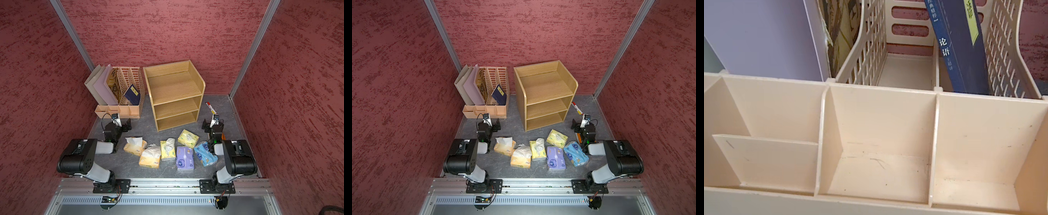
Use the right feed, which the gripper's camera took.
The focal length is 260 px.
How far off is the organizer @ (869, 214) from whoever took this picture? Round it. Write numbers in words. eighteen centimetres
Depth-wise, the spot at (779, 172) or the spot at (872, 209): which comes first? the spot at (872, 209)
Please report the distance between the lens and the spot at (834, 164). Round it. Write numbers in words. twenty-two centimetres
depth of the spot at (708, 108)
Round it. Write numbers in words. twenty centimetres
